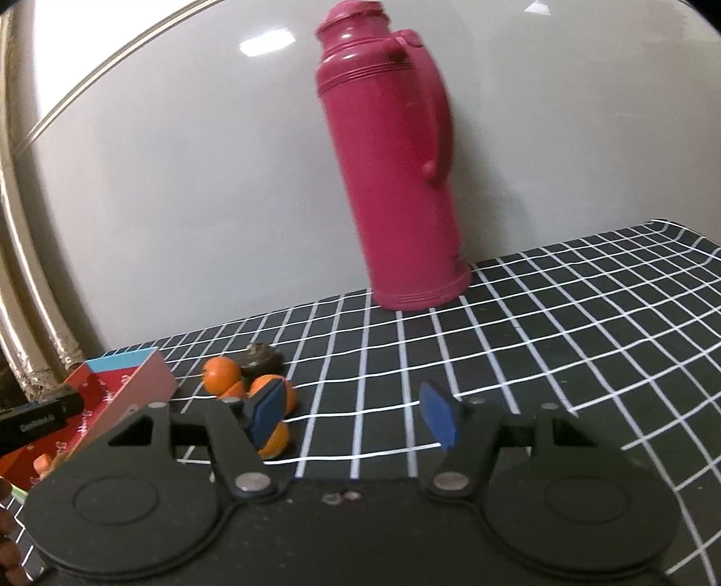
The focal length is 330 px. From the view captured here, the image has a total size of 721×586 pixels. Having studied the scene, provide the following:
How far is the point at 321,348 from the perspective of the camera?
361mm

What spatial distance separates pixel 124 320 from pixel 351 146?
568 millimetres

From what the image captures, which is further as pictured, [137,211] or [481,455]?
[137,211]

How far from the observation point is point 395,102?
29.1 centimetres

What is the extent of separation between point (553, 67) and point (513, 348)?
440mm

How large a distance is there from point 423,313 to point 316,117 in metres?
0.30

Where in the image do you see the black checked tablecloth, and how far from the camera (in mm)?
(540, 325), 283 mm

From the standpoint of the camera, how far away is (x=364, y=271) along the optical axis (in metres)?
0.49

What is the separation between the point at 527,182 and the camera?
16.70 inches

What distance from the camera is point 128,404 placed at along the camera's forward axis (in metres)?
0.26

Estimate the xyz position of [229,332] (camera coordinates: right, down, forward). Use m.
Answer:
(-0.183, 0.040, 0.468)

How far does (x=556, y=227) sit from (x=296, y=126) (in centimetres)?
42.0

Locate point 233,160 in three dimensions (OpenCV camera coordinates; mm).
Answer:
(-180, -217, 443)

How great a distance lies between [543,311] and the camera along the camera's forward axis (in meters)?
0.30

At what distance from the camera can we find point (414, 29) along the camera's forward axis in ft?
1.14

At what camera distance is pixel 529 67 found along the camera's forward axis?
0.35 m

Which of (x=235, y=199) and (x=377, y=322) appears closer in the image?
(x=377, y=322)

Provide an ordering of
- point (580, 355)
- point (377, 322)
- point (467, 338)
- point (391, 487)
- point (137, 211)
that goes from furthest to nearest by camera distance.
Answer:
point (137, 211), point (377, 322), point (467, 338), point (580, 355), point (391, 487)
